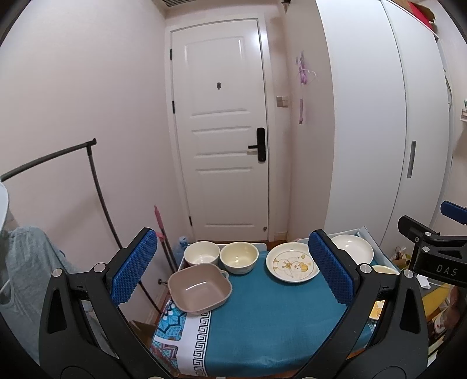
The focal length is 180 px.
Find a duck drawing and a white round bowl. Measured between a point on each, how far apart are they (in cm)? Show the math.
Duck drawing: at (292, 266), depth ≈ 47.9 cm
White round bowl: at (202, 253), depth ≈ 52.5 cm
Difference in the image plane ≈ 27.7 cm
Depth difference = 52.5 - 47.9 = 4.6 cm
Total distance = √(difference in the image plane² + depth difference²) = √(27.7² + 4.6²) = 28.1 cm
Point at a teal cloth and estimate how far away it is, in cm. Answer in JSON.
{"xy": [263, 315], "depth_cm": 33.2}
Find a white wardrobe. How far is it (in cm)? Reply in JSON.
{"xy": [379, 131], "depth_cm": 54.2}
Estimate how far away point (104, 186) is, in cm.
67.4
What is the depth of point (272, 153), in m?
1.39
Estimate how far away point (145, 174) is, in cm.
103.5
